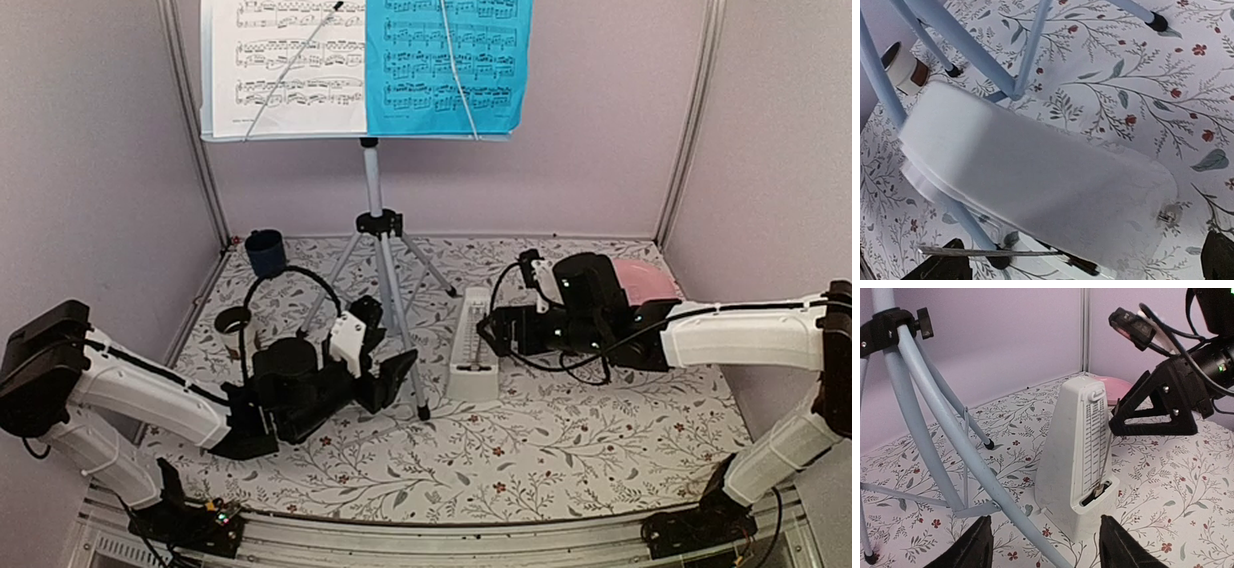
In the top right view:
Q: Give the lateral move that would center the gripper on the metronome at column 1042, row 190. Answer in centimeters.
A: Left by 1.4 centimeters
